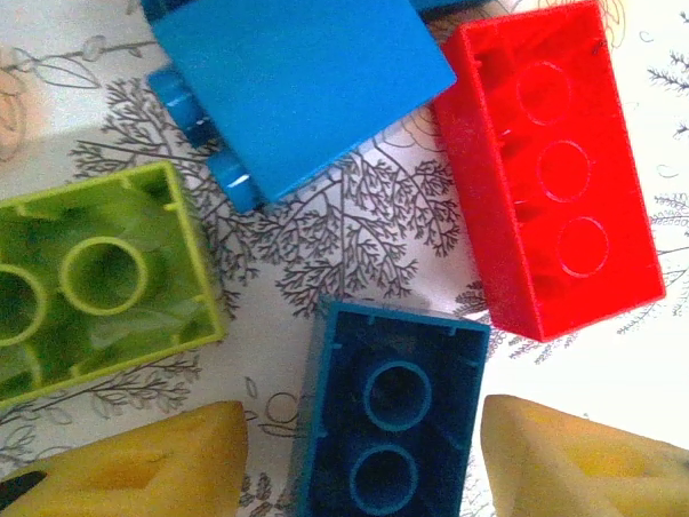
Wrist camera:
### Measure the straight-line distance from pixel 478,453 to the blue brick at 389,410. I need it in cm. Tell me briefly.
Straight line: 3.8 cm.

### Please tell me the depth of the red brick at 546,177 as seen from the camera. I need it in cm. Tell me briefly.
That's 9.2 cm.

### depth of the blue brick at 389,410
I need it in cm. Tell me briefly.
About 8.8 cm from the camera.

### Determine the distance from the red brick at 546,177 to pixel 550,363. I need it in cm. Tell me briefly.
About 5.0 cm apart.

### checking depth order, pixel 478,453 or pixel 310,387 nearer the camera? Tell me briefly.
Pixel 310,387 is closer to the camera.

